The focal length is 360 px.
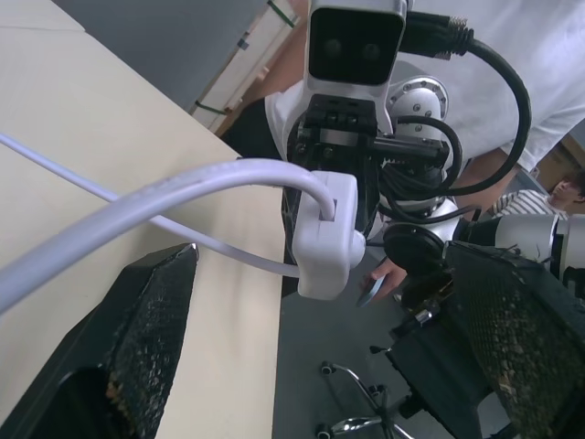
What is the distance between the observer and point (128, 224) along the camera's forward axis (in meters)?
0.056

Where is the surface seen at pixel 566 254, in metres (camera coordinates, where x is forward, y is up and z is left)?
(0.258, -0.025, -0.199)

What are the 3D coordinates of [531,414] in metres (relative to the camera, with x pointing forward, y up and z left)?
(0.068, -0.037, -0.045)

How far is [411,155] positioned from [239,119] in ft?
2.144

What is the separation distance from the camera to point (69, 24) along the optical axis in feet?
1.575

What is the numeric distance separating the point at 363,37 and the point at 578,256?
0.740 feet

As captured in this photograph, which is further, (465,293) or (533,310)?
(465,293)

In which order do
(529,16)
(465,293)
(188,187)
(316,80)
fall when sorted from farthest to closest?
(529,16) > (316,80) > (465,293) > (188,187)

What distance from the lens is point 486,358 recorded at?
82 millimetres

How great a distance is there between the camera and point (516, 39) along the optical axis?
0.600 meters

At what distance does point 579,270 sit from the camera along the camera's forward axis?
0.254m

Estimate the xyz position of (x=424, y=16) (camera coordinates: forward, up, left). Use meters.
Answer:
(0.164, 0.094, -0.061)

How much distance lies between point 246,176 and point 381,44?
0.120 metres

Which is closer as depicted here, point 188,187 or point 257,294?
point 188,187

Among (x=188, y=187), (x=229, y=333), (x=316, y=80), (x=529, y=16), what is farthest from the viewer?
(x=529, y=16)

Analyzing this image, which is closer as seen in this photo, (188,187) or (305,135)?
(188,187)

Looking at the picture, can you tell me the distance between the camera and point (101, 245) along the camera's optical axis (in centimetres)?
5.5

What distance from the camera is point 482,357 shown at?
0.272 feet

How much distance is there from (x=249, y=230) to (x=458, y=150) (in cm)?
24.7

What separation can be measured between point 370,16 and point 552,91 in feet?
2.204

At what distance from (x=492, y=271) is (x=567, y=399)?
0.089 ft

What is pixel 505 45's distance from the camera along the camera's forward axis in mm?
604

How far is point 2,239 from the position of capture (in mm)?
205
